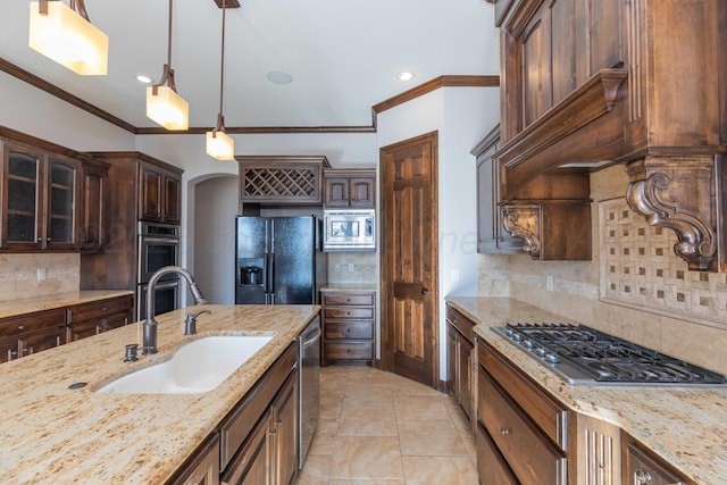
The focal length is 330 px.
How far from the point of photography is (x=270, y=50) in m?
2.85

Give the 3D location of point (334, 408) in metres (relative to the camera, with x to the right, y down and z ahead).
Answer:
(-0.25, 1.43, 2.89)

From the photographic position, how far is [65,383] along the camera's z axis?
106 centimetres

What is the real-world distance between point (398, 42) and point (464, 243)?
185 cm

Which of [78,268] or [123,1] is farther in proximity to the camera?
[78,268]

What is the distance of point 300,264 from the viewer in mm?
3908

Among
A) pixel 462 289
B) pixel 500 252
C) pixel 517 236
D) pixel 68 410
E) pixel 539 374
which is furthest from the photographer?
pixel 462 289

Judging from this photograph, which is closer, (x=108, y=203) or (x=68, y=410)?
(x=68, y=410)

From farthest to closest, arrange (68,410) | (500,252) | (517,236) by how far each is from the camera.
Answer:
(500,252) → (517,236) → (68,410)

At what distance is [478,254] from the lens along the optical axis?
10.5ft

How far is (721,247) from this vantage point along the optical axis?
0.90m

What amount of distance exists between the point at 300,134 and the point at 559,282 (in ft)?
12.2

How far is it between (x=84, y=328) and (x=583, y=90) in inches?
161

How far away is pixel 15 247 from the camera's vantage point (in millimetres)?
2791

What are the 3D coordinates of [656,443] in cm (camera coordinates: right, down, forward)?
(68, 47, 78)

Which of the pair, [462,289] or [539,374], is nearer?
[539,374]

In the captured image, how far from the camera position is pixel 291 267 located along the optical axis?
154 inches

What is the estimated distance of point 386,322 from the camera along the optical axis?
3.73 m

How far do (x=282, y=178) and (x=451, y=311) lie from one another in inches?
103

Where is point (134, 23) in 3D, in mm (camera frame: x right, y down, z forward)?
(-1722, -1649, 2518)

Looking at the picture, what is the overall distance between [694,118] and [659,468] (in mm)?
890

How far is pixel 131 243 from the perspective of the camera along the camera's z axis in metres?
3.77

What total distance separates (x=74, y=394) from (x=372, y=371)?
3.09m
